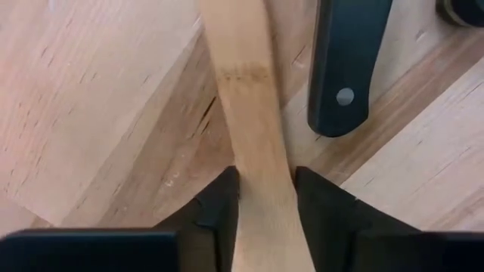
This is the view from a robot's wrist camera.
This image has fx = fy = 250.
Distance, please: fingertips to the wooden handle seen at (253, 129). Report lengths in meters. Format: JSON
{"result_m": 0.029}

